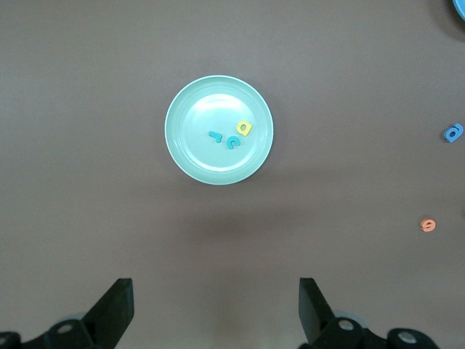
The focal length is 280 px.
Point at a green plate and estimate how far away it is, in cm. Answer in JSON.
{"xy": [219, 123], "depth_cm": 52.7}
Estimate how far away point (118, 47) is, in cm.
50.6
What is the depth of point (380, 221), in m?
0.567
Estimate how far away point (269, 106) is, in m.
0.524
